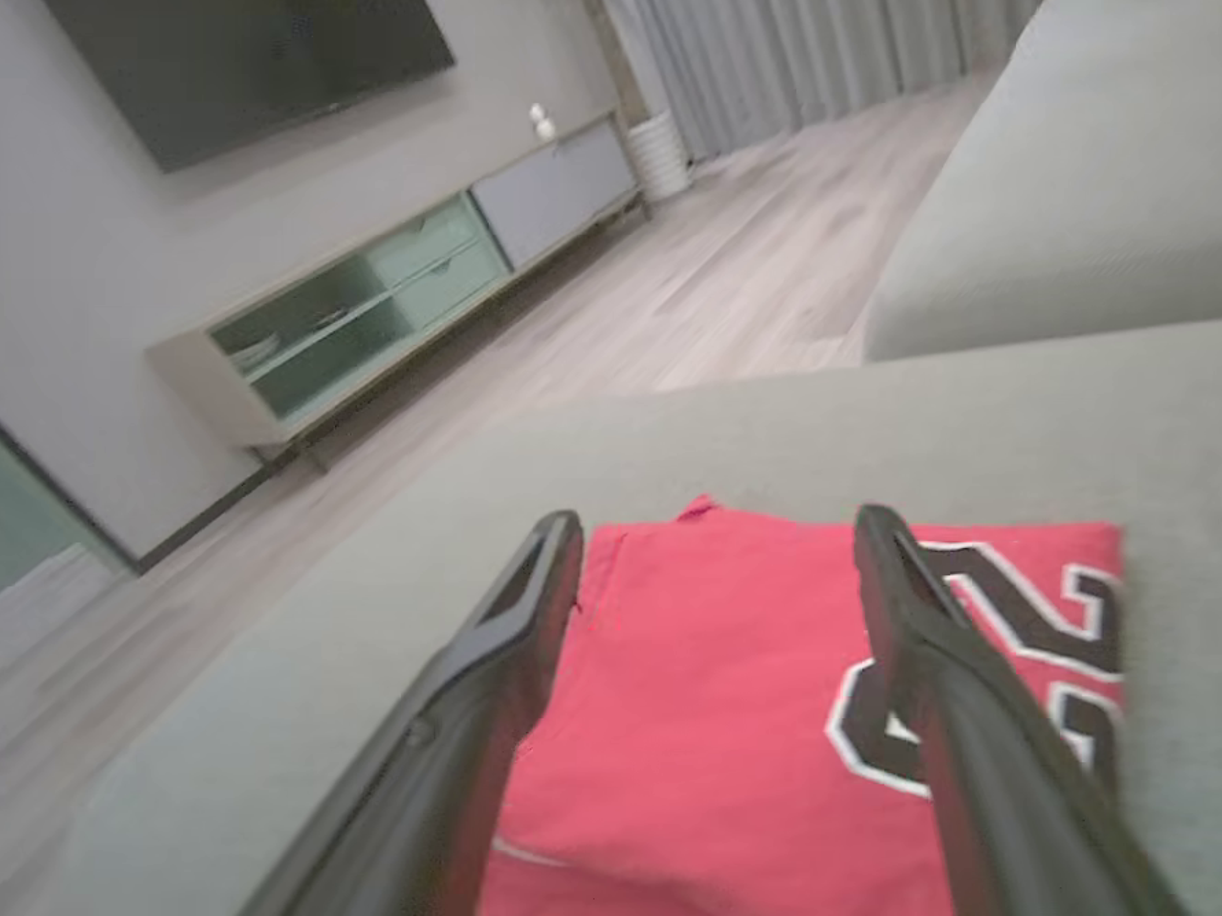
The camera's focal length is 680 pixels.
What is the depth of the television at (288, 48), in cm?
220.7
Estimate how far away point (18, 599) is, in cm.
206.3
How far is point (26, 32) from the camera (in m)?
1.673
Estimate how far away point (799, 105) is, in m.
3.696
